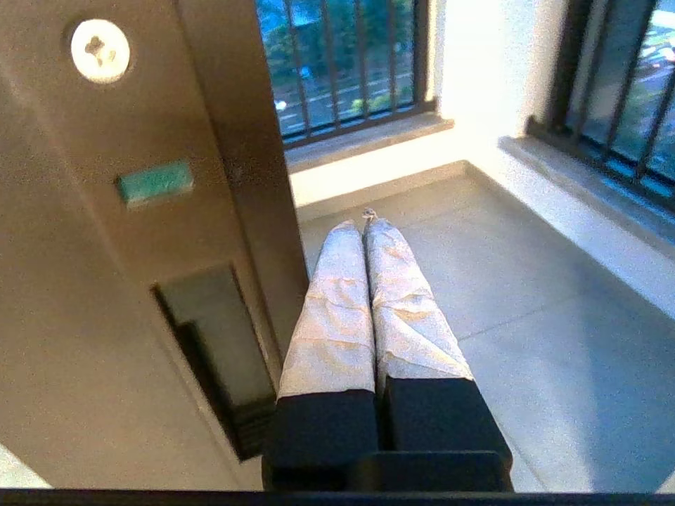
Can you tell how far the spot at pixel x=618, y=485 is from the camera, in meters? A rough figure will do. 1.07 meters
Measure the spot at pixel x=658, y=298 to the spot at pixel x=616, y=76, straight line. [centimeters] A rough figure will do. 70 centimeters
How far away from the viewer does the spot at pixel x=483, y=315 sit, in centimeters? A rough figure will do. 150 centimeters
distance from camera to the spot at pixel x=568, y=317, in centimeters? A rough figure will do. 147 centimeters
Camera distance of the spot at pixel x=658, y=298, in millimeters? 1407 millimeters
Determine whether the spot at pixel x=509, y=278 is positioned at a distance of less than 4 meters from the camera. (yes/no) yes
